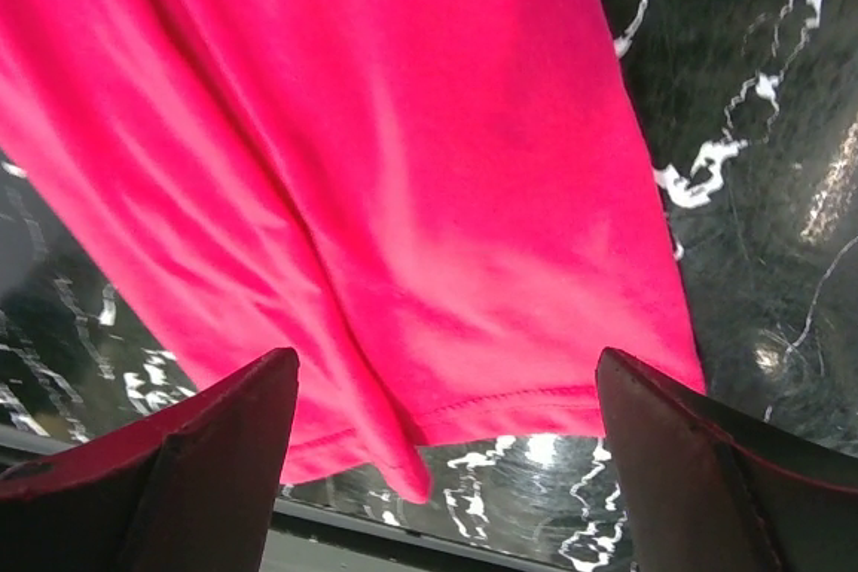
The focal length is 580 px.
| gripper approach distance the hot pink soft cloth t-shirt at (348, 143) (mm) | 63 |
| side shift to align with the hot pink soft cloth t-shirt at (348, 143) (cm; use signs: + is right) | -3 |
